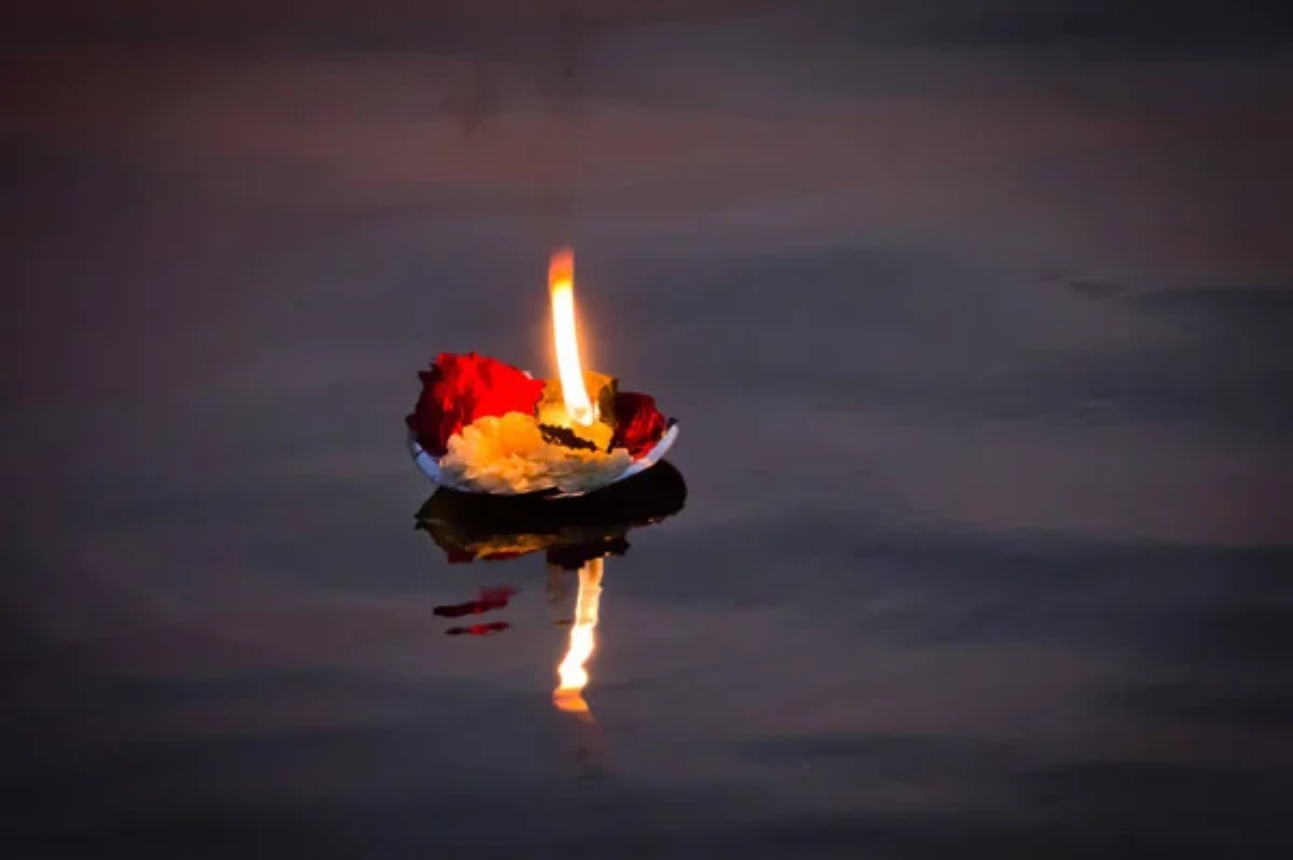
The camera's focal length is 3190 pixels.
Q1. Looking at the picture, what's the actual width of the flame at (567,337)?
A1. approx. 0.01 m

Q2. Verify: width of the floating diya at (533,419) > 0.18 m? Return a boolean.
A2. false

Q3. Check the length of the yellow marigold flower at (524,460).
A3. approx. 0.08 m

Q4. length the flame at (567,337) please
A4. approx. 0.08 m

Q5. What distance is there between the yellow marigold flower at (524,460) and the flame at (567,337)?
A5. approx. 0.07 m

